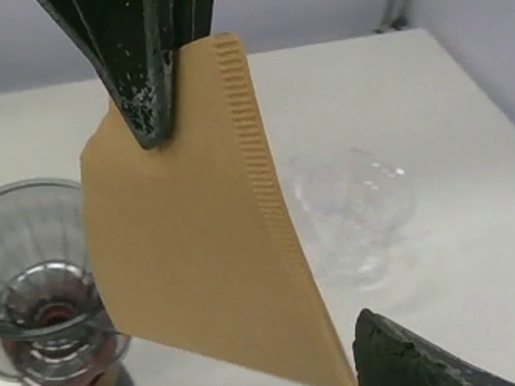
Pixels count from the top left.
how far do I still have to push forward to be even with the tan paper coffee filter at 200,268 Looks like 3.3 centimetres.
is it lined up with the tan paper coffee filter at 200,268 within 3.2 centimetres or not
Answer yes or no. Yes
